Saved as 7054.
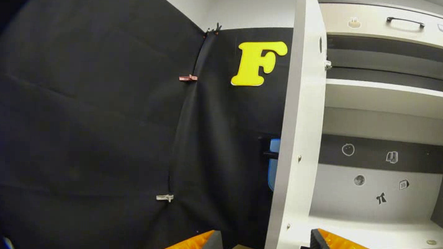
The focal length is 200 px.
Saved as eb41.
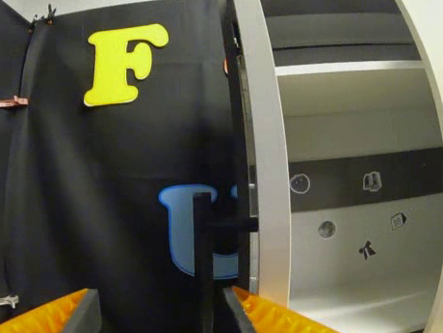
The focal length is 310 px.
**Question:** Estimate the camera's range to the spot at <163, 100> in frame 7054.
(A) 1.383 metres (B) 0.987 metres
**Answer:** B

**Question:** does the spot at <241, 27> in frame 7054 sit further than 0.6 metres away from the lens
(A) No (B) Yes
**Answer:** B

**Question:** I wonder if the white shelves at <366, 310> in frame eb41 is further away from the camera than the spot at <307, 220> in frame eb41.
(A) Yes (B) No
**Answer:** B

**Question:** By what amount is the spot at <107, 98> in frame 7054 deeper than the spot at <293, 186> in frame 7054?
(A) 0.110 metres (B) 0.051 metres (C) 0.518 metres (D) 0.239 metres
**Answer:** C

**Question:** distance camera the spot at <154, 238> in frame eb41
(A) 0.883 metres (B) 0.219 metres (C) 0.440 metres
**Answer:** A

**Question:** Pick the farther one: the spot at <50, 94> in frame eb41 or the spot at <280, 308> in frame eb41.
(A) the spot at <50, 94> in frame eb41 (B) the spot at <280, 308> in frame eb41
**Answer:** A

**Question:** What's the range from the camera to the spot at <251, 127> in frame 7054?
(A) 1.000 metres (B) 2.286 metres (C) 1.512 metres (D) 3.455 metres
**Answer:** A

